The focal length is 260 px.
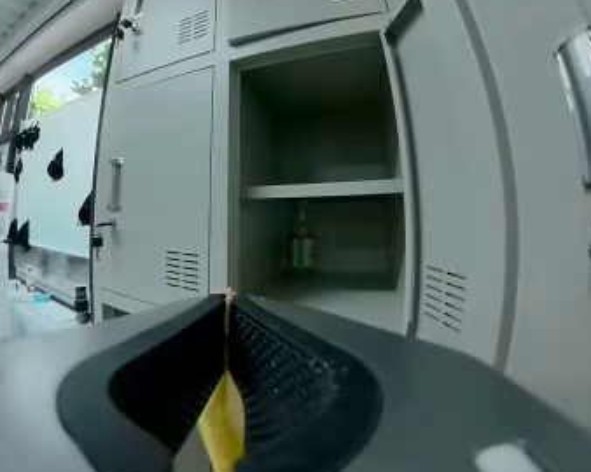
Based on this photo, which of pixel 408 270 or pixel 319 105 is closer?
pixel 408 270

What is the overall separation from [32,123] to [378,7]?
9.815 feet

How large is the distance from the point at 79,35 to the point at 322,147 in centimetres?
230.7

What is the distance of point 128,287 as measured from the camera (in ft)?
1.431

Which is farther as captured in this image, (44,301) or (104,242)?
(44,301)

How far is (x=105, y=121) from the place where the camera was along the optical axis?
0.425 m

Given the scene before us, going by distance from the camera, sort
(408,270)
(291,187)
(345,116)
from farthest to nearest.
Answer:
(345,116) > (291,187) > (408,270)

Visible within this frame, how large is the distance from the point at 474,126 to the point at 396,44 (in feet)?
0.610

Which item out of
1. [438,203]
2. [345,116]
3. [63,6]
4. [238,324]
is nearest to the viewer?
[238,324]

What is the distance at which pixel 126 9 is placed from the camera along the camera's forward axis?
0.392 m

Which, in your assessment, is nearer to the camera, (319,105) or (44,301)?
(319,105)

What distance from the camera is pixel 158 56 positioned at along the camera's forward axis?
1.258 feet

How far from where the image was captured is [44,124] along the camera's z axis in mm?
1521

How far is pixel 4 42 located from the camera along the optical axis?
1.130 metres

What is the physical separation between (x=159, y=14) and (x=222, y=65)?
0.792ft

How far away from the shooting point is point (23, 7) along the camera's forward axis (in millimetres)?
942

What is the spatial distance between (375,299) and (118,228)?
1.682 feet

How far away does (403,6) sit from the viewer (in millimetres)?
239

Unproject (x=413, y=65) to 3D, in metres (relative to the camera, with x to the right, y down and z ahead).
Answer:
(0.156, -0.197, 0.278)

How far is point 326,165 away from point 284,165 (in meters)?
0.122

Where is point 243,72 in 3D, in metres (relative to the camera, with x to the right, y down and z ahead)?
(-0.082, -0.284, 0.396)

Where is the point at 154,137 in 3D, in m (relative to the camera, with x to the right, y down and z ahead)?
(-0.247, -0.169, 0.397)

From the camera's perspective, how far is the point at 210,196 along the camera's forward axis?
0.384 m
